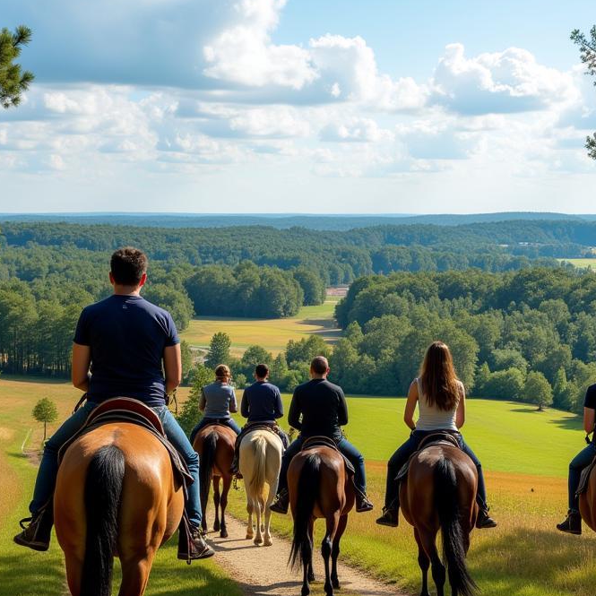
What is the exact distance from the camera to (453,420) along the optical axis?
9.98 metres

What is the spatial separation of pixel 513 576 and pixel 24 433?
68.6 meters

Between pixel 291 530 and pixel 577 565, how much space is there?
7.38m

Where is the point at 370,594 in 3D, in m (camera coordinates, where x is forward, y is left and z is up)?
(11.38, -1.00, -4.08)

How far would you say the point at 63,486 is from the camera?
6.12m

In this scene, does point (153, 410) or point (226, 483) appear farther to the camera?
point (226, 483)

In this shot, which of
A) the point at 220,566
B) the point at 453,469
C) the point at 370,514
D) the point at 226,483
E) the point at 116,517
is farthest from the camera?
the point at 370,514

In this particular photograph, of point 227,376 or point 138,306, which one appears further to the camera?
point 227,376

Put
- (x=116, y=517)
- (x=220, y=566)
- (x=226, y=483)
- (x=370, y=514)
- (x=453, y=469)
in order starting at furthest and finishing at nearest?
(x=370, y=514)
(x=226, y=483)
(x=220, y=566)
(x=453, y=469)
(x=116, y=517)

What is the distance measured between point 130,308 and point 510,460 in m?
65.5

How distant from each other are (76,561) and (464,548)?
184 inches

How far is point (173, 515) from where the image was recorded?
6990mm

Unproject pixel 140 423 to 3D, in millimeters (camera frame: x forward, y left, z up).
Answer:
(6811, 1264, -1011)

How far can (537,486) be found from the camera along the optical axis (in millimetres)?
45291

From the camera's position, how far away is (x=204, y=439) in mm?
16154

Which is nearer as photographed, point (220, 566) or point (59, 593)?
point (59, 593)

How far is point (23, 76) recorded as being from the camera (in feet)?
58.7

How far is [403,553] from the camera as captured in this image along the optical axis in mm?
13585

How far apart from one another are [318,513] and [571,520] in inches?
129

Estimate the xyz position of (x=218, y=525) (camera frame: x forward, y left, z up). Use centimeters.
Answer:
(1737, 165, -472)

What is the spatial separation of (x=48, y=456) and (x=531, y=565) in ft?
25.0

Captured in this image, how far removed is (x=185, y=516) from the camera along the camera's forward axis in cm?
777

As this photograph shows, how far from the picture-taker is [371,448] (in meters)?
70.3
